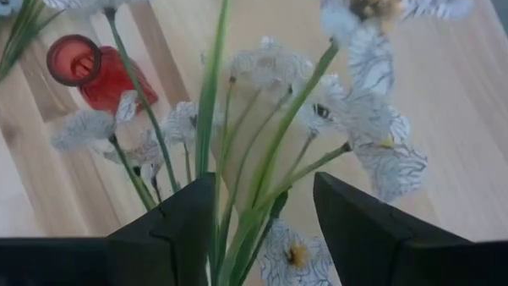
Would nudging the camera rightward bring the red vase @ 87,67 closer to the middle of the view?
no
If you covered the left half of this photo with your hand, would most of the thin green flower stem @ 138,85 still be visible?
no
